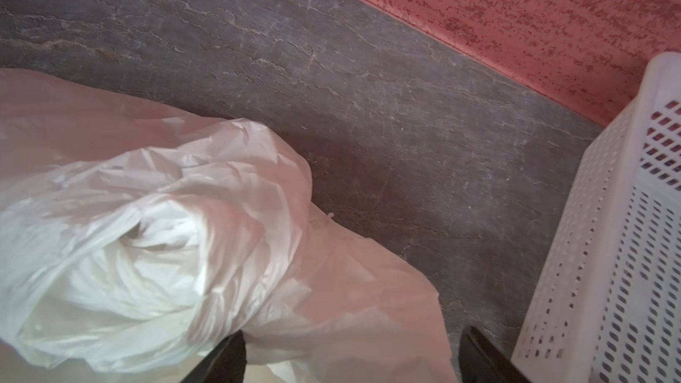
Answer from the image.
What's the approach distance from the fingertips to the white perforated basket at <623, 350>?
101 millimetres
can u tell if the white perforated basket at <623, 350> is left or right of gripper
right
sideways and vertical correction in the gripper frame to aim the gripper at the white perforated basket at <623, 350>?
right 255 millimetres, down 144 millimetres
